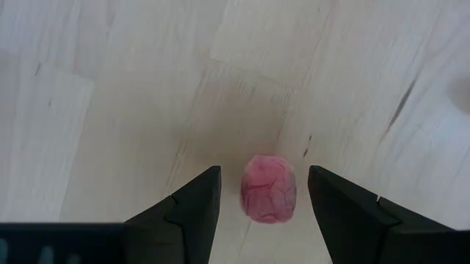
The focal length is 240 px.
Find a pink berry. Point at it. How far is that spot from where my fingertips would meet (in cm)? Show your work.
Where the fingertips would meet: at (259, 175), depth ~ 11.0 cm
Pink berry: at (268, 182), depth ~ 10.3 cm
Forward = object depth - fingertip depth = 10.3 - 11.0 = -0.7 cm
Right of the fingertips ~ 0.3 cm
Down from the fingertips ~ 0.2 cm
Total distance = sqrt(forward**2 + right**2 + down**2) = sqrt((-0.7)**2 + 0.3**2 + 0.2**2) = 0.8 cm
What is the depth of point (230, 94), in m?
0.115
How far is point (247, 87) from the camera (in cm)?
11.5
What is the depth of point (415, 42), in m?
0.117
